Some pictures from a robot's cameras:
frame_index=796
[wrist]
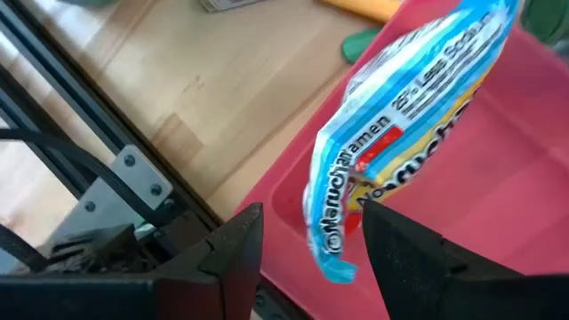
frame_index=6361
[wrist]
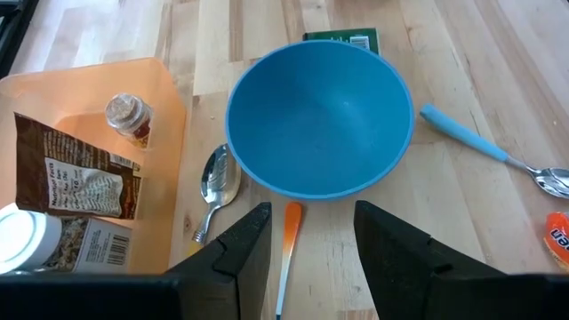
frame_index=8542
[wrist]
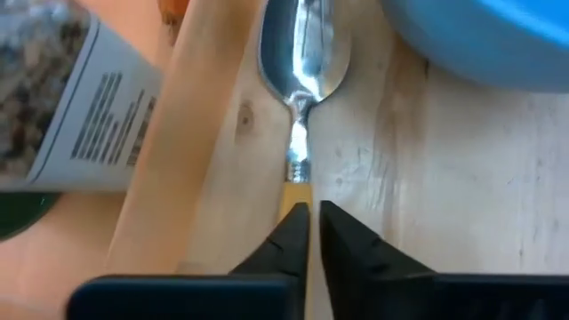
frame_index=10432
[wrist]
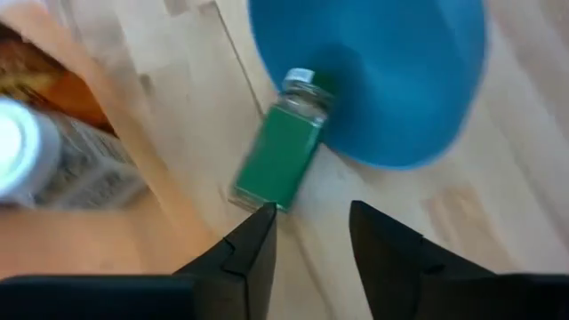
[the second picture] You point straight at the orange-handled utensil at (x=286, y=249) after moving 1.1 centimeters left and 10.4 centimeters down.
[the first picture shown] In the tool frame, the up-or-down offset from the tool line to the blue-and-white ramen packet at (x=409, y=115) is 3.4 centimeters up.
